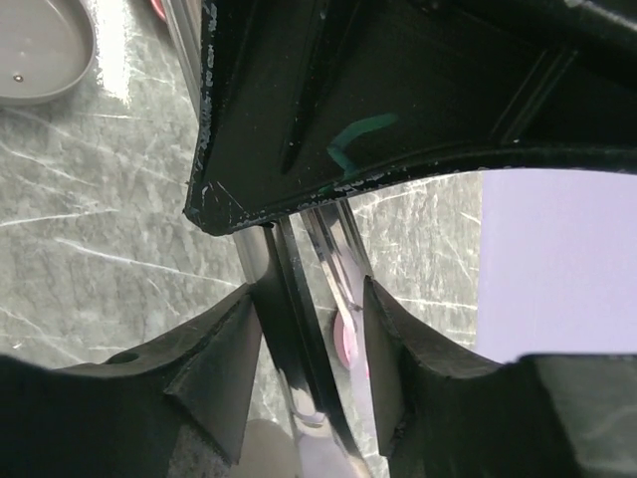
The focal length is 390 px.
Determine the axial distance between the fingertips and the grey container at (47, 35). About 0.209 m
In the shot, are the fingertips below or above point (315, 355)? Above
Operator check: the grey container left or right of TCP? Left
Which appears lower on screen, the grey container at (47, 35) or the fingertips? The fingertips
